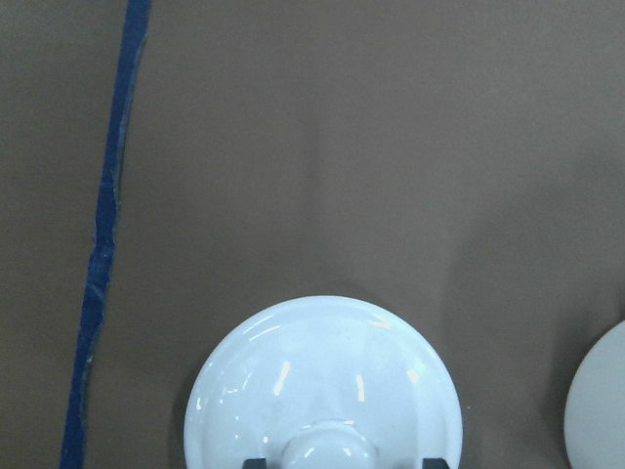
1. depth of the spot at pixel 81,403
about 0.18 m
2. Find the distance between the spot at pixel 199,210 and the camera.
about 0.19 m
3. How far into the scene is the spot at pixel 546,329, counting from the camera?
about 0.19 m
4. What's the range from the camera to the spot at pixel 537,57?
about 0.19 m
5. Tell me how far into the scene the spot at pixel 93,303 sits, measured from the camera.
about 0.18 m
6. Depth to the spot at pixel 499,133, please.
about 0.19 m
7. In this picture, how far from the camera is the spot at pixel 485,23?
about 0.19 m
